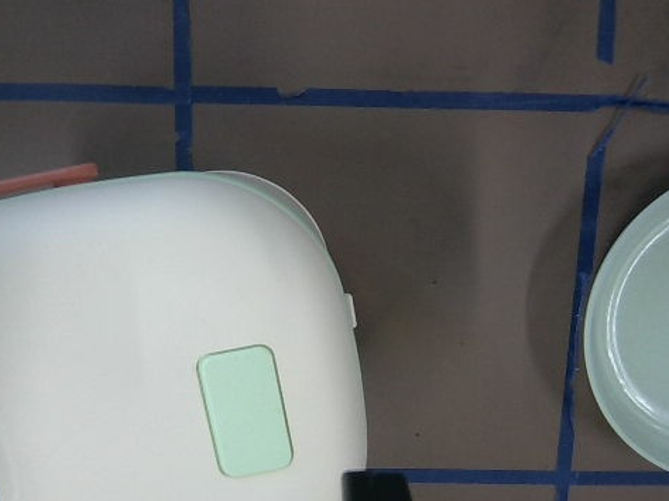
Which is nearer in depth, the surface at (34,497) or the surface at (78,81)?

The surface at (34,497)

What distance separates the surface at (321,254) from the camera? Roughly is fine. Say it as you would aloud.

Twenty-three centimetres

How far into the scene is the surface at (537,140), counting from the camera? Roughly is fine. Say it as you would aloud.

Thirty-nine centimetres

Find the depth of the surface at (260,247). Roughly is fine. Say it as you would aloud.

Twenty-one centimetres

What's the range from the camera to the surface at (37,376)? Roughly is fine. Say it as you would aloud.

Twenty-one centimetres

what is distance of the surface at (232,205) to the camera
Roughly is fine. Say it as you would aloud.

Twenty-two centimetres

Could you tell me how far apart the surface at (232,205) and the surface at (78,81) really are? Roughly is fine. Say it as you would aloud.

Twenty-one centimetres

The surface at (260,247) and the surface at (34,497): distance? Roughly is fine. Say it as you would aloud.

Eleven centimetres

